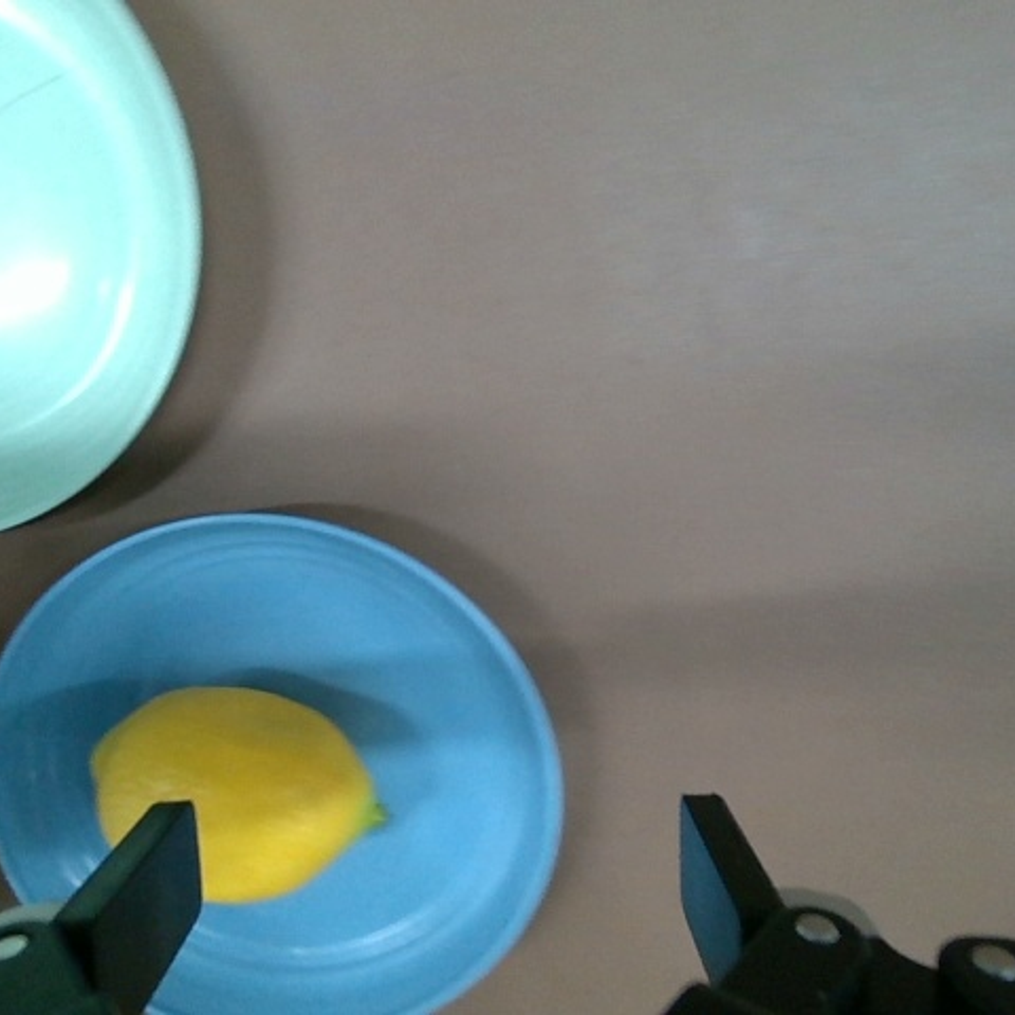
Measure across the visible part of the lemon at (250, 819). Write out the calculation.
True size ≈ 7.5 cm
Endpoints: (154, 698), (303, 885)
Size in the image = √((303 − 154)² + (885 − 698)²) = 239 px
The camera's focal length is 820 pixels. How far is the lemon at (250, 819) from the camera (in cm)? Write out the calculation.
Distance = focal length × true size / size in the image = 820 × 7.5 / 239 = 25.7 cm
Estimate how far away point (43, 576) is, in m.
0.286
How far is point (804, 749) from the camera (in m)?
0.286
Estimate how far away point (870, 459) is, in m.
0.265
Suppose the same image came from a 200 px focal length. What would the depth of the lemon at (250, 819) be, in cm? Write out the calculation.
Distance = focal length × true size / size in the image = 200 × 7.5 / 239 = 6.3 cm
